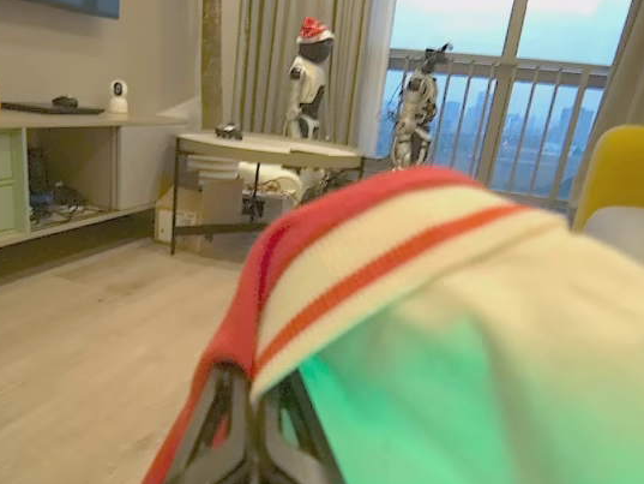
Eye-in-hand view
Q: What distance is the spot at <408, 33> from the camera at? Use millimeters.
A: Around 3963 millimeters.
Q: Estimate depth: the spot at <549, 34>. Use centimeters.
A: Around 371.5 centimeters.
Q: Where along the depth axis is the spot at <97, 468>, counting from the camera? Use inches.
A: That's 40.1 inches.
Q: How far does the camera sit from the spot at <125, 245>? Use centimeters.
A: Somewhere near 244.1 centimeters.
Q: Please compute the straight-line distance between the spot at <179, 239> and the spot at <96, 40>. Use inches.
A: It comes to 37.7 inches.
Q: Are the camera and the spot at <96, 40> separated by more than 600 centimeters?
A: No
